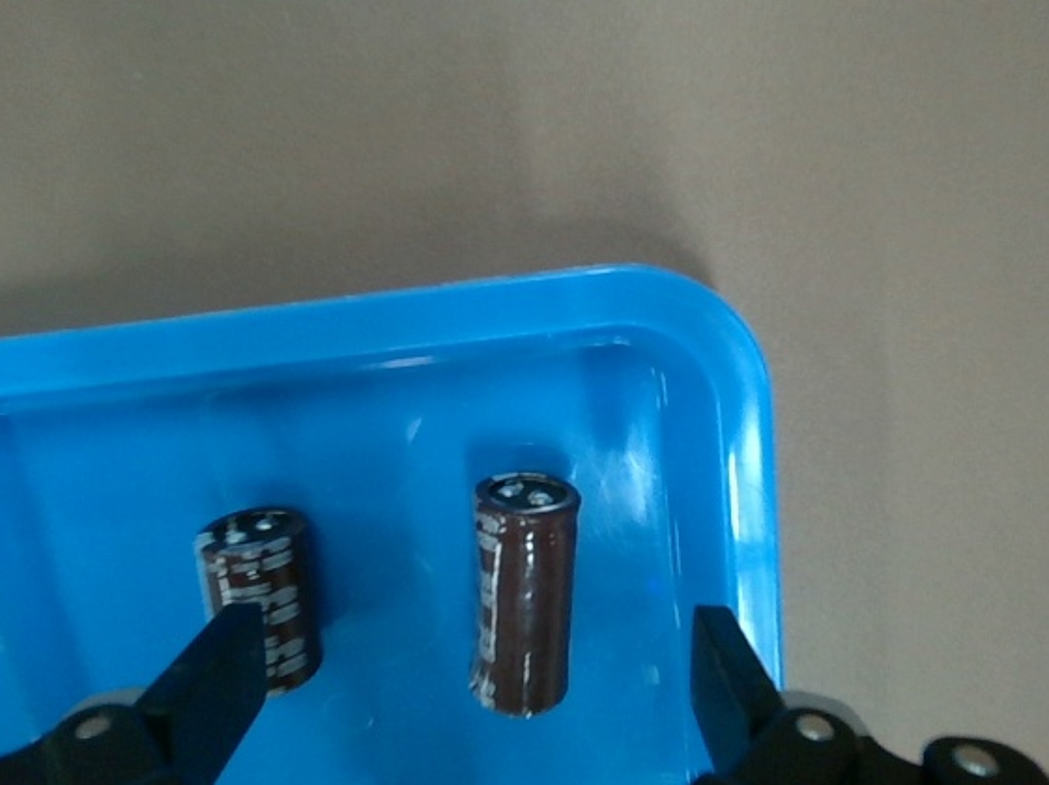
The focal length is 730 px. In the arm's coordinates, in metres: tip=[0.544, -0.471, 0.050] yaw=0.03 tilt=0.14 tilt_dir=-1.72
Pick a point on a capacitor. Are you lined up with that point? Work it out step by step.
Capacitor: at (526, 591)
Spot straight below the gripper: (486, 587)
Gap right in the image: about 0.011 m
Gap up in the image: about -0.001 m
Image right, in the arm's axes = (cos(yaw), sin(yaw)) = (cos(0.03), sin(0.03)) = (1.000, 0.030)
Image up, in the arm's axes = (-sin(yaw), cos(yaw)) = (-0.030, 1.000)
Move = gap right * image right + gap up * image up = 0.011 * (1.000, 0.030) + (-0.001) * (-0.030, 1.000) = (0.011, -0.001) m
Goal = tip + move = (0.544, -0.471) + (0.011, -0.001) = (0.555, -0.472) m
Distance to move = sqrt(0.011^2 + (-0.001)^2) = 0.011 m
Lined up (within 0.02 m)? 0.011 < 0.02, so yes
